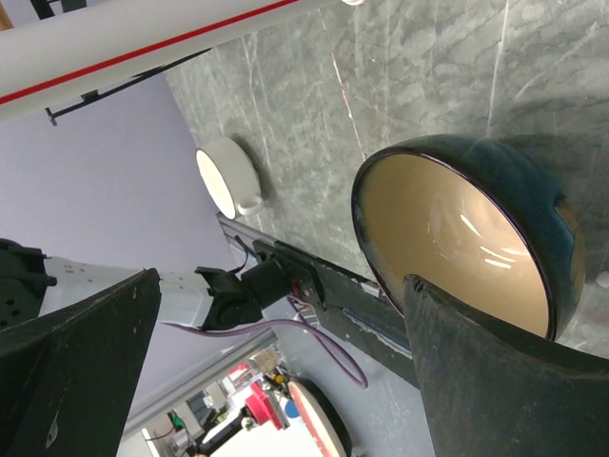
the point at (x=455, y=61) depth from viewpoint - 22.1 centimetres.
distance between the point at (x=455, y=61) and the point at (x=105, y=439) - 22.7 centimetres.
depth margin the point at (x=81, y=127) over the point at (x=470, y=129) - 48.6 centimetres.
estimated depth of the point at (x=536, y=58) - 18.6 centimetres.
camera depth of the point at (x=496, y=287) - 24.2 centimetres.
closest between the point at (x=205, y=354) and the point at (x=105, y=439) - The point at (x=105, y=439).
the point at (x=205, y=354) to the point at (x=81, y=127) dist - 53.1 centimetres.
